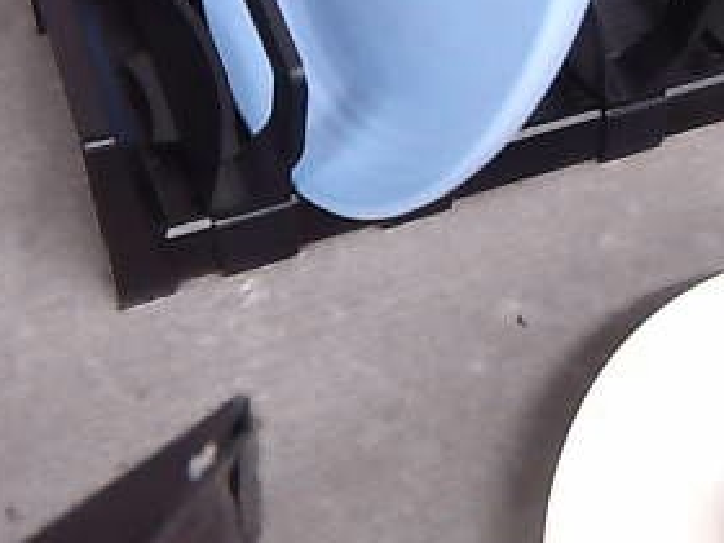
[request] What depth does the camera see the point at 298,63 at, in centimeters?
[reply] 31.0
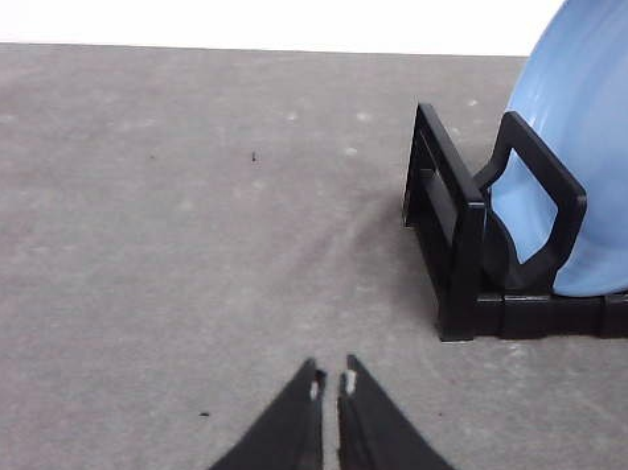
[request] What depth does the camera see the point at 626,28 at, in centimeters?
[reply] 33.0
